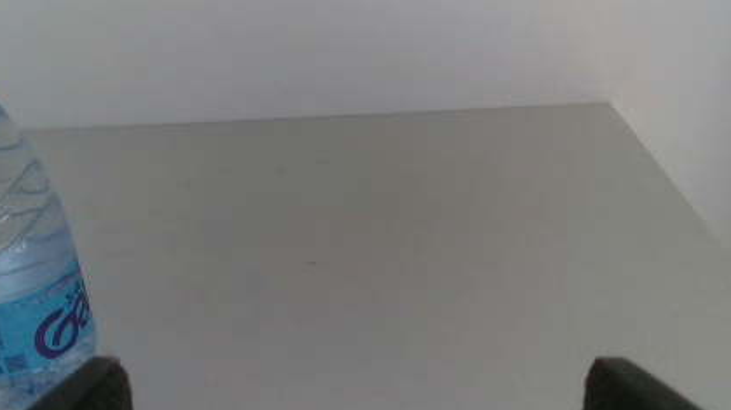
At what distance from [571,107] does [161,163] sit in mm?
334

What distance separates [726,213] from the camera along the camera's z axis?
72.4 cm

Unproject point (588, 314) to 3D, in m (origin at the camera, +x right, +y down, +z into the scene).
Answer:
(0.115, 0.057, 0.416)

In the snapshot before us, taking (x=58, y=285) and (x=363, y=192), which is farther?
(x=363, y=192)

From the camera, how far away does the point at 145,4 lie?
59.4cm

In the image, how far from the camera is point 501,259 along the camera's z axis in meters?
0.462

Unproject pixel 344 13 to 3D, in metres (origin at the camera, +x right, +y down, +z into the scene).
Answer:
(-0.016, -0.148, 0.607)

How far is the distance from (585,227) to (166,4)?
0.346 m

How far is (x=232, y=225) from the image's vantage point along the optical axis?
49.5 cm

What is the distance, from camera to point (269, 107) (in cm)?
64.5

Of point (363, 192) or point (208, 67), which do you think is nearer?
point (363, 192)

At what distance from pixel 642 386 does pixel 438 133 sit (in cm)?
51.8

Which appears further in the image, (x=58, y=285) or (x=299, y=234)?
(x=299, y=234)

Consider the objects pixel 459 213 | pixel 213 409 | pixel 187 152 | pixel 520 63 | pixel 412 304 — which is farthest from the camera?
pixel 520 63

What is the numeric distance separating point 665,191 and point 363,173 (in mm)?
200

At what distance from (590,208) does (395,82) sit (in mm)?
201

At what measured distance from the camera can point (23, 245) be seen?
1.024ft

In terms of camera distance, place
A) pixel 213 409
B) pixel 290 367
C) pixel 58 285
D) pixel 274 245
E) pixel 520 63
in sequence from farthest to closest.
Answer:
1. pixel 520 63
2. pixel 274 245
3. pixel 290 367
4. pixel 213 409
5. pixel 58 285

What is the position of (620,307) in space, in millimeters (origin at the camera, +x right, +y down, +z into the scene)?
(132, 53, 421)

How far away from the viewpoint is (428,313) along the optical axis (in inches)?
16.43

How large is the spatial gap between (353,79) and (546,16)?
156 millimetres

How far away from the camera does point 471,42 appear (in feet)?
2.054

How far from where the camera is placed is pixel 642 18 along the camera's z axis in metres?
0.624
